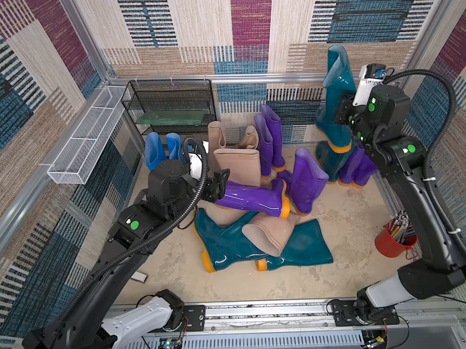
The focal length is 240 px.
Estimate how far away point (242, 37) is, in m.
0.85
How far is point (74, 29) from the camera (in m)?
0.79
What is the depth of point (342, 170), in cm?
97.3
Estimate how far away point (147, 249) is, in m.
0.41
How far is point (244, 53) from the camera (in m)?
0.89
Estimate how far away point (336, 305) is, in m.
0.76
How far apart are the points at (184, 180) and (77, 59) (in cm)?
70.5
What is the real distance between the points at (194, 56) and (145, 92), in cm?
28.2
